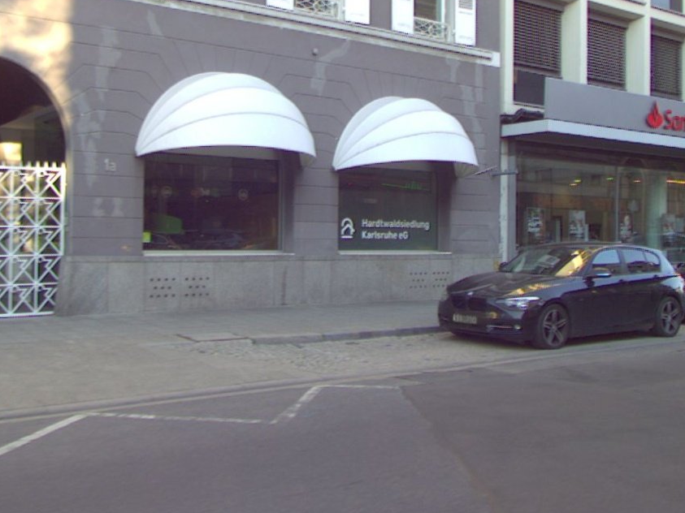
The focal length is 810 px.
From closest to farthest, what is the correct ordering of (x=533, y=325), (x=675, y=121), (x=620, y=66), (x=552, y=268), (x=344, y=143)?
1. (x=533, y=325)
2. (x=552, y=268)
3. (x=344, y=143)
4. (x=675, y=121)
5. (x=620, y=66)

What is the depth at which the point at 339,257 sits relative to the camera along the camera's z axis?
48.6ft

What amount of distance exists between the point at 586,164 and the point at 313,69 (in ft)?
31.3

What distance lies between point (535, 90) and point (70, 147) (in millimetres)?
11282

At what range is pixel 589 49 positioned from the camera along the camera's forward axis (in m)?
19.5

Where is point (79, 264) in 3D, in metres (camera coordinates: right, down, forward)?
(-3.93, 0.12, 11.67)

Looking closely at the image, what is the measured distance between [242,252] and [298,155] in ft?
6.60

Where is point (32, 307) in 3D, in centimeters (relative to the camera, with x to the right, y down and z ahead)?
(-461, 73, 1159)

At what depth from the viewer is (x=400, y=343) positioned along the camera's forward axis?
11.1m

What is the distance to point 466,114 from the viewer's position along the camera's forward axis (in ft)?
55.7

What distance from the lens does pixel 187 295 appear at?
507 inches

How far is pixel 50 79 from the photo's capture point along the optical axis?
11384mm

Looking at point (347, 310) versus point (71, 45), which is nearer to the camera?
point (71, 45)

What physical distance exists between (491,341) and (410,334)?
1162 mm

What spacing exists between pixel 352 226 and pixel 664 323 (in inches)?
214

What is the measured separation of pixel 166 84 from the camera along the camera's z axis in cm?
1256

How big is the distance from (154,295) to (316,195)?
3599 mm

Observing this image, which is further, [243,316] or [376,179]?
[376,179]

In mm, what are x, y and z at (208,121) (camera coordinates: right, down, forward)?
(-2021, -1950, 11883)

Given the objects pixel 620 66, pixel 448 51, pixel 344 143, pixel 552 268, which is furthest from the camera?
pixel 620 66

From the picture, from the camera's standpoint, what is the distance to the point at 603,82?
58.9 feet

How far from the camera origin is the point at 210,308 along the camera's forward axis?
12.9 m

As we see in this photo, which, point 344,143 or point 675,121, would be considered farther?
point 675,121
